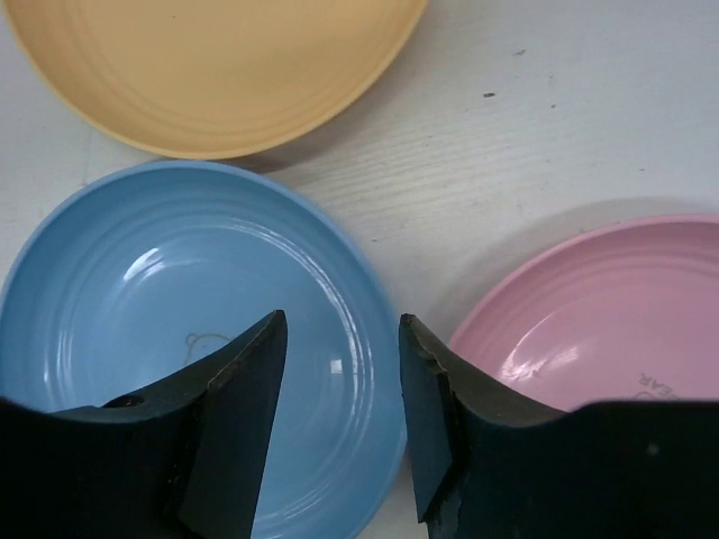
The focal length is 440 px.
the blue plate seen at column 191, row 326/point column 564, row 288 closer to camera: point column 564, row 288
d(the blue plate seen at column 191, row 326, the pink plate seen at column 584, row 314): 184mm
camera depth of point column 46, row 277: 211mm
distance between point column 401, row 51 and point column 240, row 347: 155mm
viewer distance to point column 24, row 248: 199mm
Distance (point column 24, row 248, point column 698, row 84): 303mm
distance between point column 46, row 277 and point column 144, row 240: 49mm
